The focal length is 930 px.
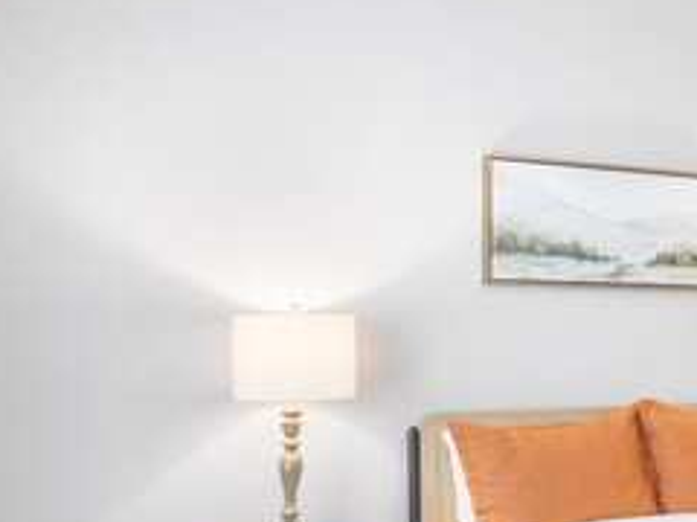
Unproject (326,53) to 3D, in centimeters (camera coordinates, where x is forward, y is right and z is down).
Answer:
(332, -5, -69)

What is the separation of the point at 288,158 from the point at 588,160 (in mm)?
1109

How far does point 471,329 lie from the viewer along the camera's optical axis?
3.33 metres

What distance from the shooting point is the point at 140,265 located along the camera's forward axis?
10.3 ft

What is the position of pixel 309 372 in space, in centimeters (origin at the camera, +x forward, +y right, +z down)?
(282, -10, 33)

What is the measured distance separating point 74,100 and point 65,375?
0.84 metres

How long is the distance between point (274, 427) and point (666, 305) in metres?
1.56

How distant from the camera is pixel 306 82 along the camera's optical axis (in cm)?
329

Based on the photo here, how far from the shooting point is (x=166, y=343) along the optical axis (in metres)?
3.13

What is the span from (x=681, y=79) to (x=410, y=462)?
6.09 feet

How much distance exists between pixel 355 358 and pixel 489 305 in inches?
24.7

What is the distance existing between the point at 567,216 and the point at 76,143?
1.64 m

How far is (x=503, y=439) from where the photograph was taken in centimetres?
287

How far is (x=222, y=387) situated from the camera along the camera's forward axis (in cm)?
313

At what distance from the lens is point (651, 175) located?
3.51m

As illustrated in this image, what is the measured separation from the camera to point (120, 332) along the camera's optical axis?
3112 millimetres

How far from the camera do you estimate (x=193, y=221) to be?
10.5ft

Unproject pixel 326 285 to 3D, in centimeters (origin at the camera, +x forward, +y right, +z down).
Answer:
(324, -6, 9)
